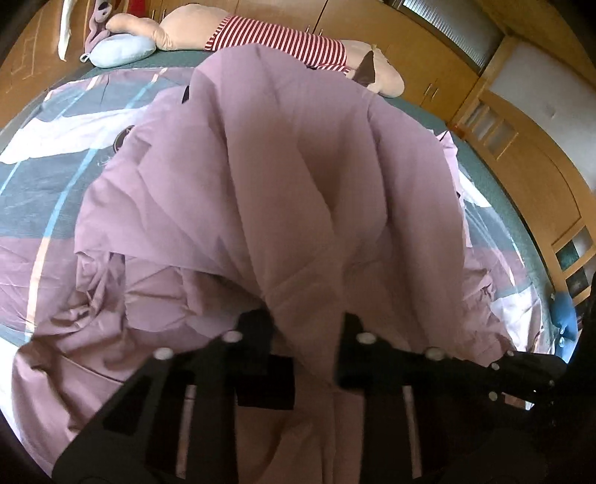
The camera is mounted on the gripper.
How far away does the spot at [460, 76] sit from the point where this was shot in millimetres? 859 millimetres.
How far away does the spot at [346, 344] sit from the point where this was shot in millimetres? 76 millimetres.
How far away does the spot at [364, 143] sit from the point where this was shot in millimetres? 135 millimetres.
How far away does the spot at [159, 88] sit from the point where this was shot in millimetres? 341 millimetres.
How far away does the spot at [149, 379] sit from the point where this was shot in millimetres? 52 millimetres.
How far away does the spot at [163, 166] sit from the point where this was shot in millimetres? 115 millimetres.
